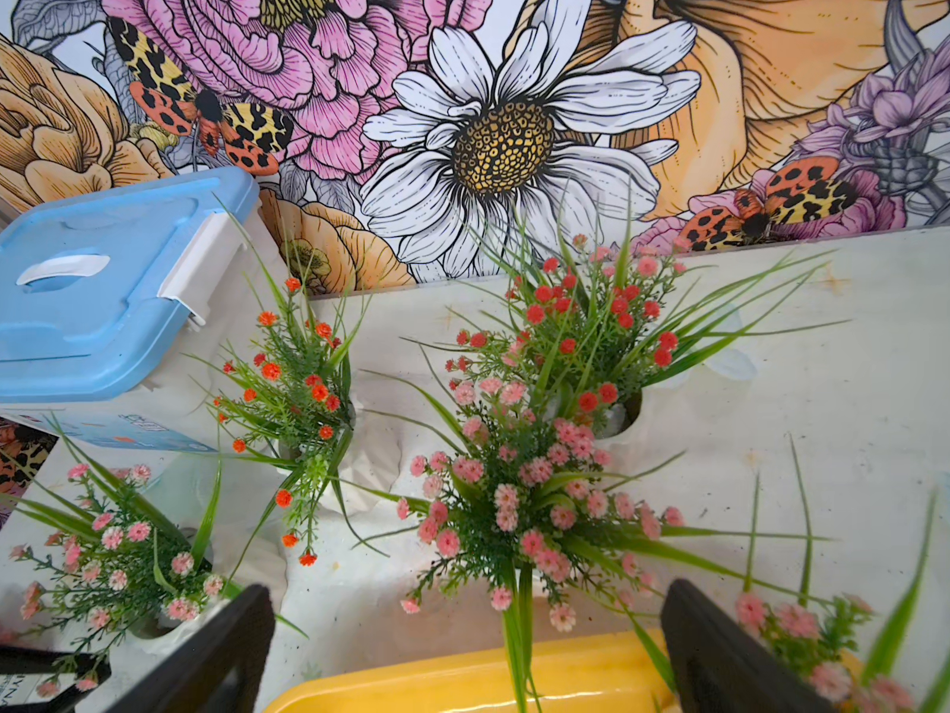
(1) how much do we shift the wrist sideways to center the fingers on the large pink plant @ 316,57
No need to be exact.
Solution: 13 cm to the left to line up with the large pink plant @ 316,57.
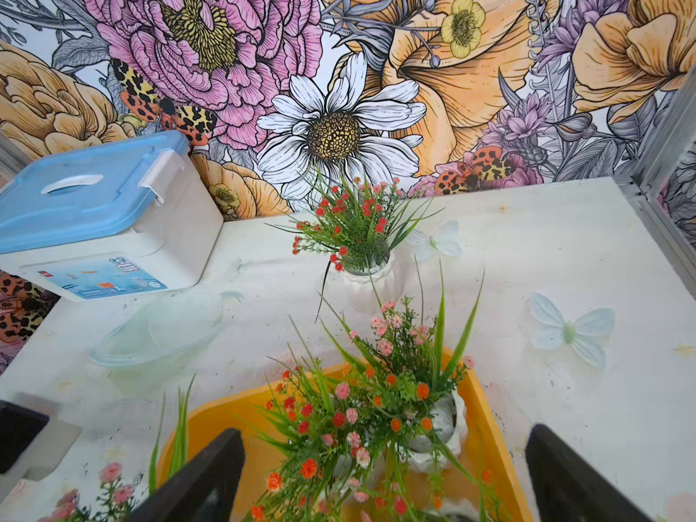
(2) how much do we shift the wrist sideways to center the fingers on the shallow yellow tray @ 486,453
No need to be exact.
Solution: 10 cm to the right to line up with the shallow yellow tray @ 486,453.
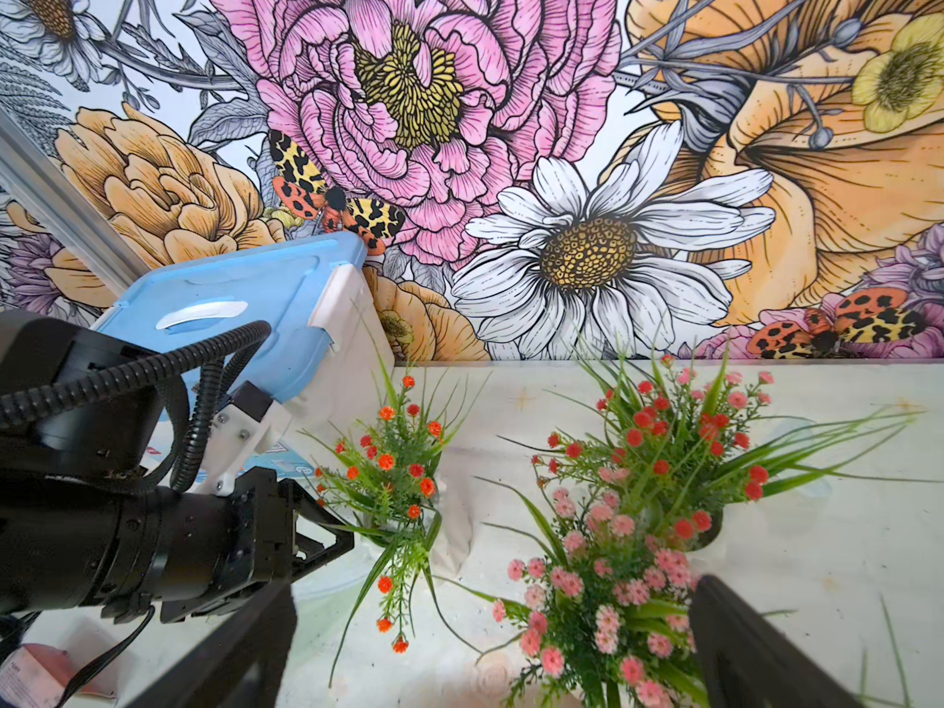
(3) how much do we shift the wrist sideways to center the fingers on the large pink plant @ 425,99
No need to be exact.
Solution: 6 cm to the left to line up with the large pink plant @ 425,99.
